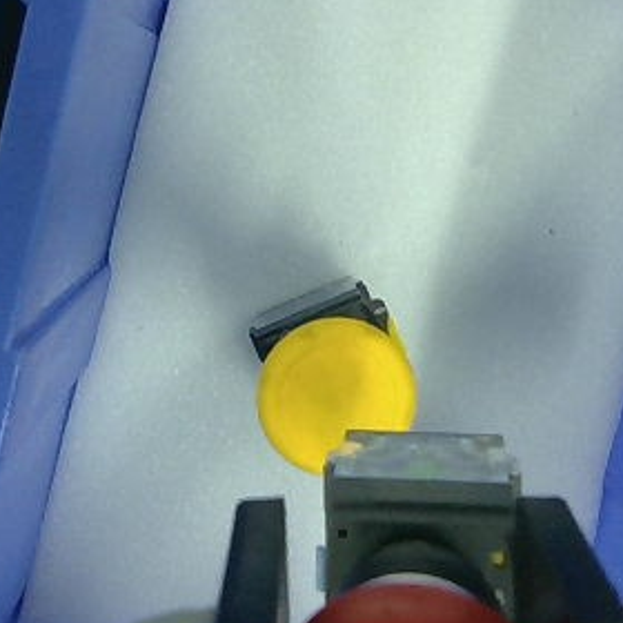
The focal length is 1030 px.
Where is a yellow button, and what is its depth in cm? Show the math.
Pixel: (337, 374)
Endpoints: (261, 424), (404, 352)
Size in pixels = √((404 - 261)² + (424 - 352)²) = 160 px
Real size ≈ 4.2 cm
Distance from the camera = focal length · real size / size in pixels = 1030 · 4.2 / 160 = 27.0 cm
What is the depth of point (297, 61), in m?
0.315
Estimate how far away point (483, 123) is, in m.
0.320
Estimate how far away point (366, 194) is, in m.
0.320
